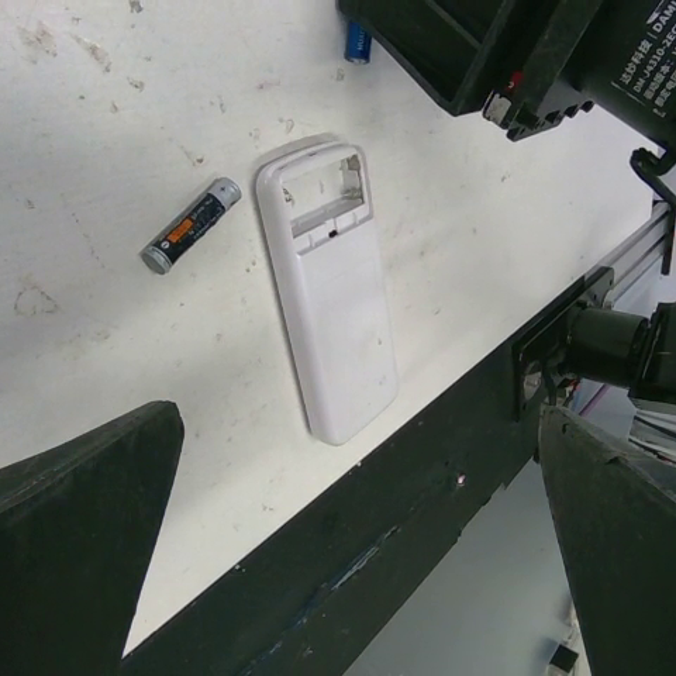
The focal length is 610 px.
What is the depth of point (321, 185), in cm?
25.8
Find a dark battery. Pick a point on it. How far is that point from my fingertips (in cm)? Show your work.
Where the fingertips would meet: pixel (358, 415), depth ~ 14.9 cm
Dark battery: pixel (197, 218), depth ~ 20.9 cm
Forward = object depth - fingertip depth = 20.9 - 14.9 = 6.0 cm
Right of the fingertips ~ -5.7 cm
Down from the fingertips ~ -6.0 cm
Straight-line distance = sqrt(forward**2 + right**2 + down**2) = sqrt(6.0**2 + (-5.7)**2 + (-6.0)**2) = 10.2 cm
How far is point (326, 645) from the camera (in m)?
0.344
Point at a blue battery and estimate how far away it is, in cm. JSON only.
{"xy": [355, 35], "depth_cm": 25.4}
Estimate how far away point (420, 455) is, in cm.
38.3
